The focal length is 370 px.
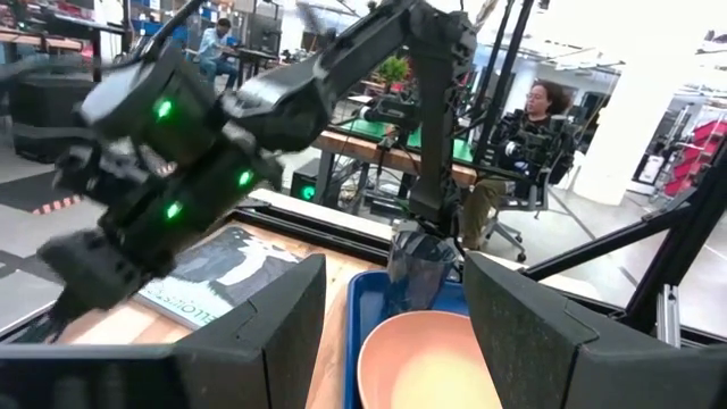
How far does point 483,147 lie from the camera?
1608 mm

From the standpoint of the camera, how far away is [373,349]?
1.299ft

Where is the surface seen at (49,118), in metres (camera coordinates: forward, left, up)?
(2.376, 2.068, 0.582)

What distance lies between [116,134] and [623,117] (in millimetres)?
5041

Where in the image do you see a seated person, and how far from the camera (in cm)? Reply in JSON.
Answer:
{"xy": [534, 119], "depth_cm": 158.1}

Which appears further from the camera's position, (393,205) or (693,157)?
(693,157)

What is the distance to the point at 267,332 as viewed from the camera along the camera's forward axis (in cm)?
6.1

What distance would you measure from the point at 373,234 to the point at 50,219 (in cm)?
200.9

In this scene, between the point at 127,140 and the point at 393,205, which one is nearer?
the point at 127,140

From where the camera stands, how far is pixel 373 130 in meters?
1.79

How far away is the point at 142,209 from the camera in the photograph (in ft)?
0.93

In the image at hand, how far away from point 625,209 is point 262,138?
519.8 centimetres

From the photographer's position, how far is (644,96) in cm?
399.0

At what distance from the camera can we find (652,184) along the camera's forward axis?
484.6 centimetres

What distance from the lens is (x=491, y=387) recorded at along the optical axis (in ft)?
1.39

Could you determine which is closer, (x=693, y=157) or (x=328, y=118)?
(x=328, y=118)

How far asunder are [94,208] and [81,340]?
2.12 meters

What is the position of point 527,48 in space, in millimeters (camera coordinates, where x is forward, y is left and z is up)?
(4534, -2003, 1981)
